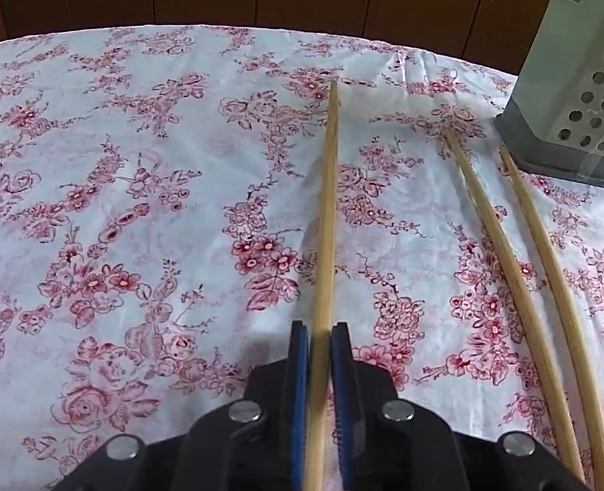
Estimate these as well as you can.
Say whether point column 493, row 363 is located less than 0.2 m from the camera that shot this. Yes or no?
yes

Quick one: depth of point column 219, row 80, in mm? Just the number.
221

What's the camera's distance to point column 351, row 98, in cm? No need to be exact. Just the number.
22

